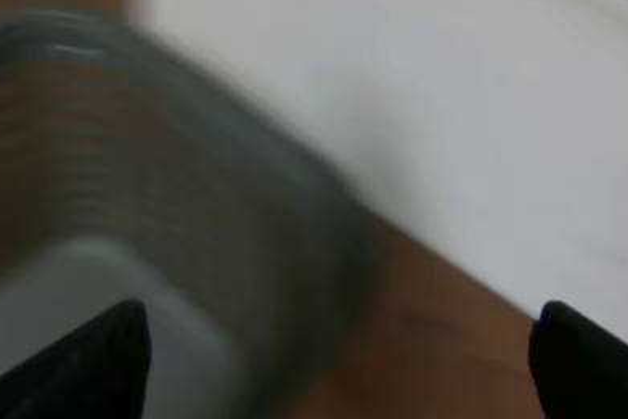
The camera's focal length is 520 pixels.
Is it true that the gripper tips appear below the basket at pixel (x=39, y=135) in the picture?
Yes
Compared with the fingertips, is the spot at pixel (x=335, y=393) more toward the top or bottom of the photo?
Bottom
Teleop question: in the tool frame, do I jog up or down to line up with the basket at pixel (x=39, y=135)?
Down
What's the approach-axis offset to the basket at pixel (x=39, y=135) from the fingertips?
272 mm
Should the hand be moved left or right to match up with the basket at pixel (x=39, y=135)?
Left
